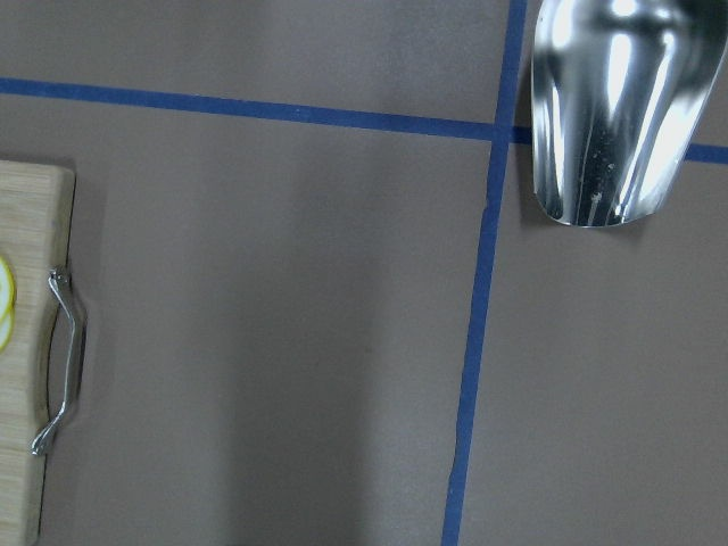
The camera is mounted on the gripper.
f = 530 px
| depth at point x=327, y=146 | 12.7 inches |
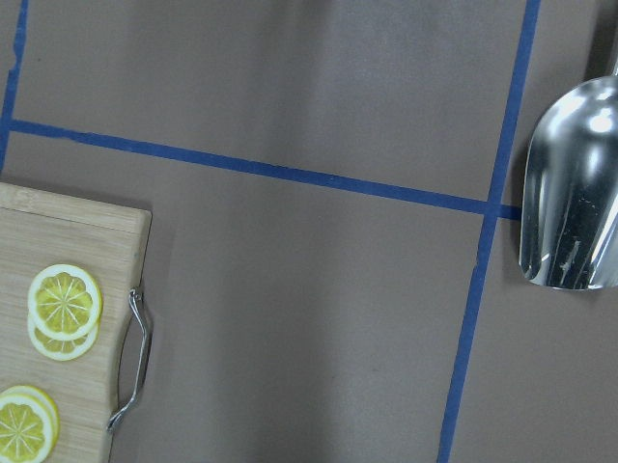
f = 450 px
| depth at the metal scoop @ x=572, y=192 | 12.4 inches |
